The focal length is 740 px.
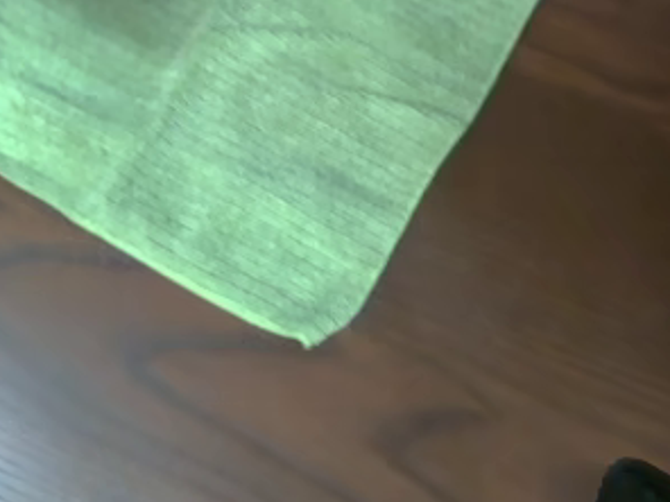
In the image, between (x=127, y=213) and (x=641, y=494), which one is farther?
(x=127, y=213)

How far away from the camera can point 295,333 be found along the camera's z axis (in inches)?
14.90

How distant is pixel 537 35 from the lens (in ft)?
1.391

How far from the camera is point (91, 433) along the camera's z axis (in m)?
0.363

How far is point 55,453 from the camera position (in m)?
0.359

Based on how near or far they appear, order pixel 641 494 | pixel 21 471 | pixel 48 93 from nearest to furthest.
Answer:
pixel 641 494, pixel 21 471, pixel 48 93

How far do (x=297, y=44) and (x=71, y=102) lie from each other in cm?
12.8

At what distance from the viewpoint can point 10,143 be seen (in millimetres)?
379

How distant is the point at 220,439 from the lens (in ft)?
1.214

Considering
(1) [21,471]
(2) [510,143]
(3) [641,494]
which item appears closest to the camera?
(3) [641,494]

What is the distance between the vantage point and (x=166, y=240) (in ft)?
1.240

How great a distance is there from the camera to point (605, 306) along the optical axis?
1.318 ft

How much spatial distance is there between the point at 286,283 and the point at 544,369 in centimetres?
13.9

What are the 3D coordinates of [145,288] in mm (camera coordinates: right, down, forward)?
(-100, 20, 378)

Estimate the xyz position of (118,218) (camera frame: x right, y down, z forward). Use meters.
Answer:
(-0.115, -0.017, 0.377)

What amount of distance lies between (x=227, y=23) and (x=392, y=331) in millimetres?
191

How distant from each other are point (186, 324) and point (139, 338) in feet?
0.085

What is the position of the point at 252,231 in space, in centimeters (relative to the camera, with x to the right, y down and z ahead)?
(-4.4, -1.0, 38.3)

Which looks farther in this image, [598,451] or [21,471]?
[598,451]

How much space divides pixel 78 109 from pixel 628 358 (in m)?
0.316

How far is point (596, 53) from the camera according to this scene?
425 millimetres

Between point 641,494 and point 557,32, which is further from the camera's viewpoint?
point 557,32

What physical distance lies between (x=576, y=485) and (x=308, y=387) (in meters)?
0.141
